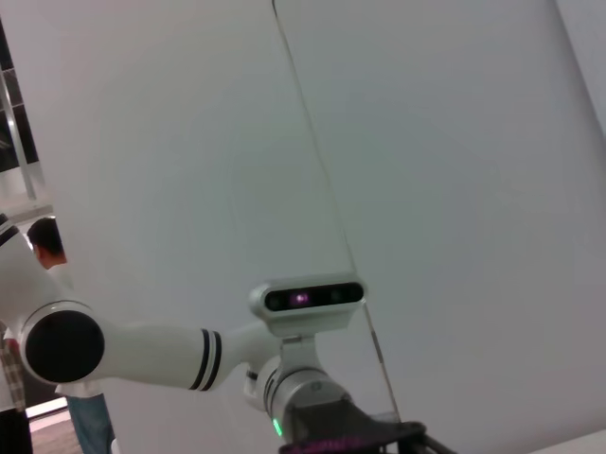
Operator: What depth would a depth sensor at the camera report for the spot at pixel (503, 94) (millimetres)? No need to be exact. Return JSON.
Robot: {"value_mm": 764}
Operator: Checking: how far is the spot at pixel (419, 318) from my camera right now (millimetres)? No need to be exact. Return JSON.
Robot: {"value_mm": 749}
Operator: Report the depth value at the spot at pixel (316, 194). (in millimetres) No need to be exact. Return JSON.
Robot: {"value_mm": 753}
